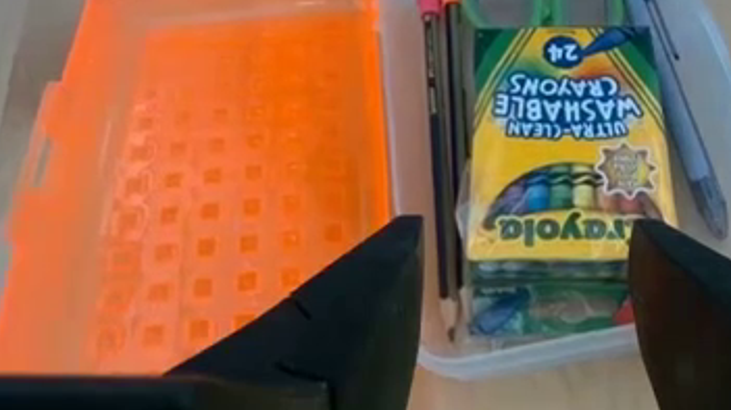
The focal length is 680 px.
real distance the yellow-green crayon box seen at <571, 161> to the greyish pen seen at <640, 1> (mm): 110
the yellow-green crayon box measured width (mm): 69
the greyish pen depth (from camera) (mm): 311
